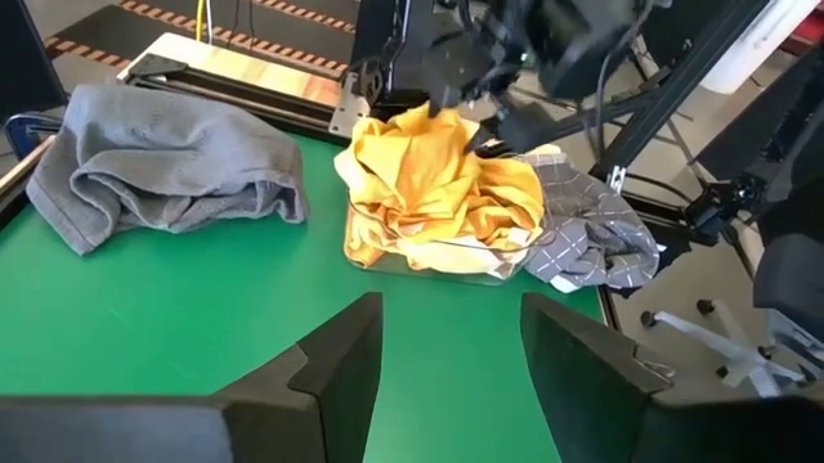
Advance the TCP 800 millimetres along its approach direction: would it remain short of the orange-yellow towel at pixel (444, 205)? no
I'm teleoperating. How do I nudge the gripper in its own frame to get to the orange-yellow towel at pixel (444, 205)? 20 millimetres to the right, 69 millimetres down, 343 millimetres forward
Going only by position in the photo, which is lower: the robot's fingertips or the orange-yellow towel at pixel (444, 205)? the robot's fingertips
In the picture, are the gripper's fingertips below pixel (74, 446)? no
